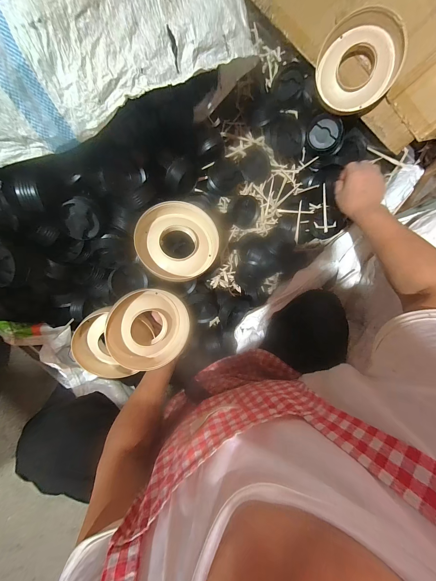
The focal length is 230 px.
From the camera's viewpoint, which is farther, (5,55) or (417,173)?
(417,173)

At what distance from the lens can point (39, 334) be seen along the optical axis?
19.91 inches

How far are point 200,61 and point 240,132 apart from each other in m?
0.25

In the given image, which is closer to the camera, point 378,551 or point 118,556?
point 378,551

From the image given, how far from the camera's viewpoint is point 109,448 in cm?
32.6

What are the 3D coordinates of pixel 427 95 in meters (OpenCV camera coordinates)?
(0.433, -0.403, 0.465)

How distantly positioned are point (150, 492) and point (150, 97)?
1.848 ft

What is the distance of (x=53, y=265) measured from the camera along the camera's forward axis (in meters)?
0.45

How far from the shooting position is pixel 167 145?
44.1 cm

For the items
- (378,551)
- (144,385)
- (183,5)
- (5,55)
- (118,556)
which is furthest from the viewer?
(144,385)

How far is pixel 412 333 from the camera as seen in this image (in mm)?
229

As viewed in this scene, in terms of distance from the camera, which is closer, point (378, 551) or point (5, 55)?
point (378, 551)

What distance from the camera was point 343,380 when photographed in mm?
253

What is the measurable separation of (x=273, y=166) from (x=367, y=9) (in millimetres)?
294

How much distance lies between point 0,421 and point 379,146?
134.4cm

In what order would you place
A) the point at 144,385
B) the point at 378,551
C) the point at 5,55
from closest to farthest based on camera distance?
the point at 378,551 → the point at 5,55 → the point at 144,385

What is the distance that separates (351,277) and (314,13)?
22.04 inches

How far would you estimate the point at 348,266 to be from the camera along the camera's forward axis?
49.7 centimetres

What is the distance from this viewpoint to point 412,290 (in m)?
0.30

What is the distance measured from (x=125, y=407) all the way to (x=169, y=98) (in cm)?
55.9

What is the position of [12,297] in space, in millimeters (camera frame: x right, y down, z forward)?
(-377, 13, 413)

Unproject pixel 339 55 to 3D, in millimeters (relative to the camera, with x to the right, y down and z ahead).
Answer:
(251, -486, 466)

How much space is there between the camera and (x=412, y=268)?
307 millimetres
